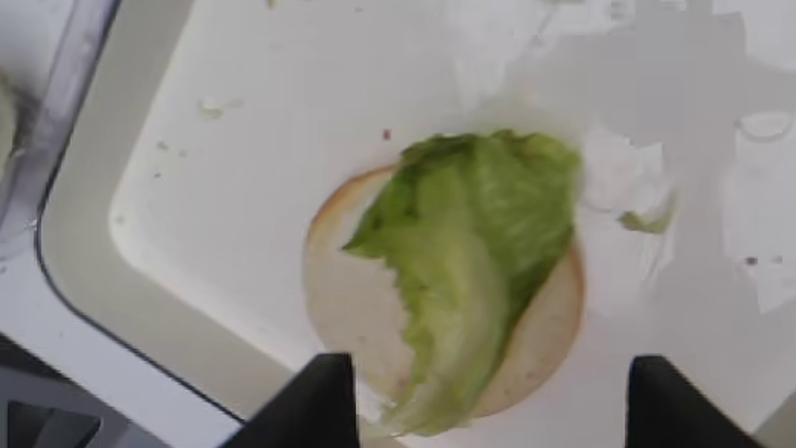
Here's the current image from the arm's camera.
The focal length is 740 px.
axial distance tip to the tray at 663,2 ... 12.1 centimetres
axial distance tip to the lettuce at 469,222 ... 9.5 centimetres
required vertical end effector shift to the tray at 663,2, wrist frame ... 5.0 centimetres up
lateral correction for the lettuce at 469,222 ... 0.6 centimetres left
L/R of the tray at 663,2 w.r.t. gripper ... Right
